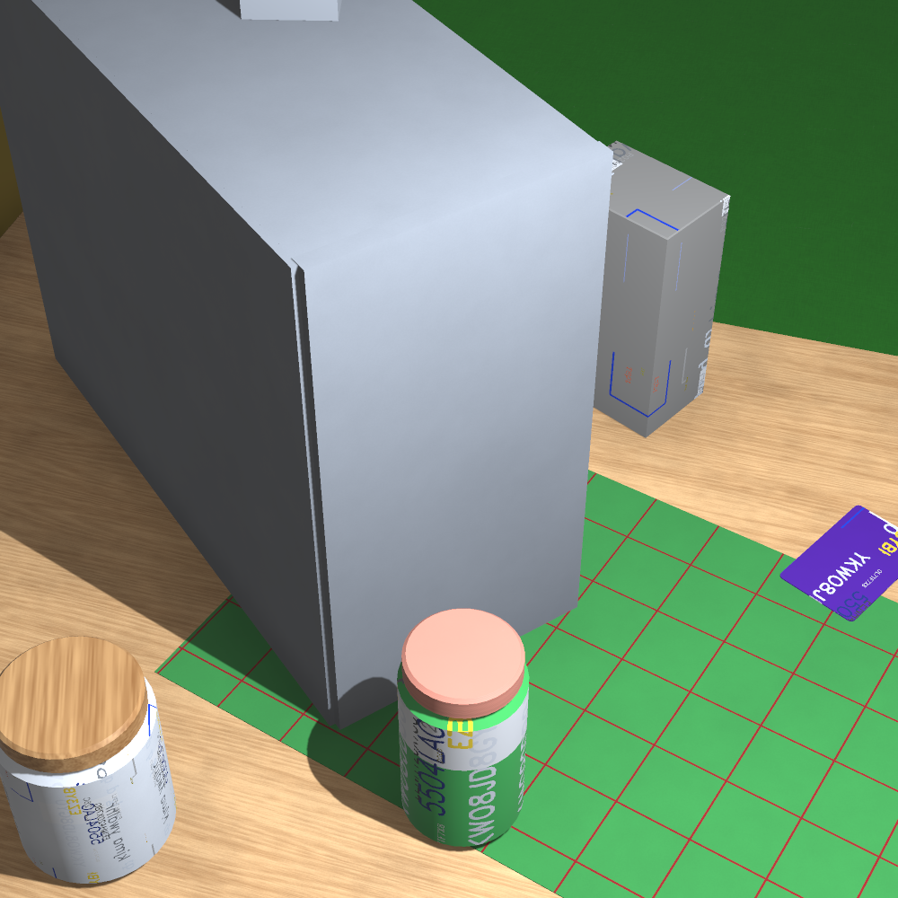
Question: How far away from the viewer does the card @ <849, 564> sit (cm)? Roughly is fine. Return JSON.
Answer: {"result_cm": 101}

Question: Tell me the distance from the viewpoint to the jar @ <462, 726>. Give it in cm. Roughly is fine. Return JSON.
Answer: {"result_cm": 79}

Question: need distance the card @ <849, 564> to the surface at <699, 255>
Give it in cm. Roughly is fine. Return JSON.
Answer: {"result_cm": 21}

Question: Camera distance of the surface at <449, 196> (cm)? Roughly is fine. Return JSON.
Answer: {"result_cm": 74}

